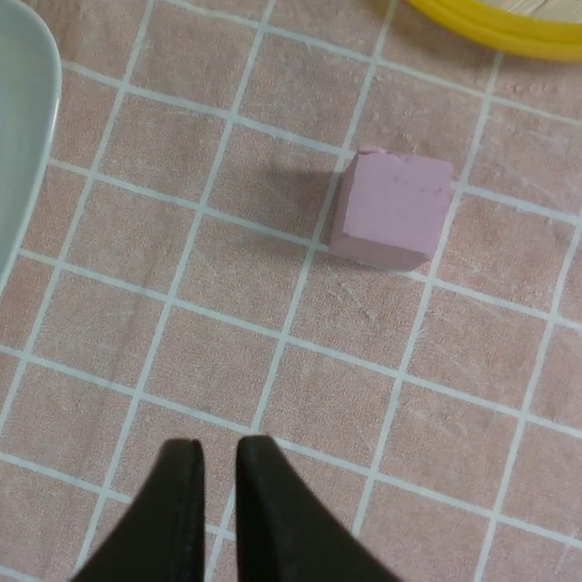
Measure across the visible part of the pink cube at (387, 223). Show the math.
Physical size ≈ 4.5 cm
Edges: (379, 269), (401, 155)
Apparent size = √((401 - 379)² + (269 - 155)²) = 116 px
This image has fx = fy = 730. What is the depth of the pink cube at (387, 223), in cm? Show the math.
Distance = focal length · physical size / apparent size = 730 · 4.5 / 116 = 28.3 cm
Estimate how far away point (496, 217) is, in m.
0.30
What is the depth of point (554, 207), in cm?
29.6
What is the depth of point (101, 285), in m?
0.30
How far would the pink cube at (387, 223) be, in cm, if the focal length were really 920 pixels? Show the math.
Distance = focal length · physical size / apparent size = 920 · 4.5 / 116 = 35.7 cm
